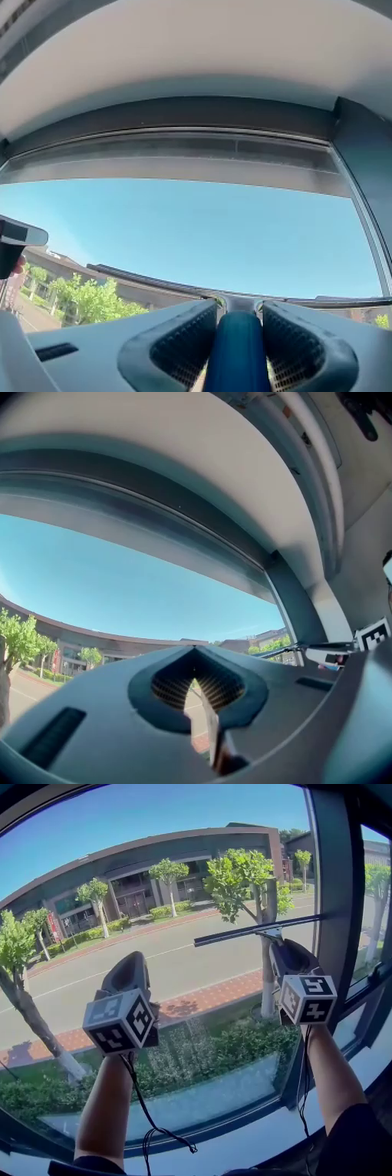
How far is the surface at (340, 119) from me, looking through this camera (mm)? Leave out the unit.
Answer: 302
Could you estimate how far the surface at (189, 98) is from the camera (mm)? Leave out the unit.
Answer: 455
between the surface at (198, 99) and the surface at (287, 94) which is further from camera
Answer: surface at (198, 99)
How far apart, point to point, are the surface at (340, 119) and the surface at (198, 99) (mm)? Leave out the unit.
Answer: 381
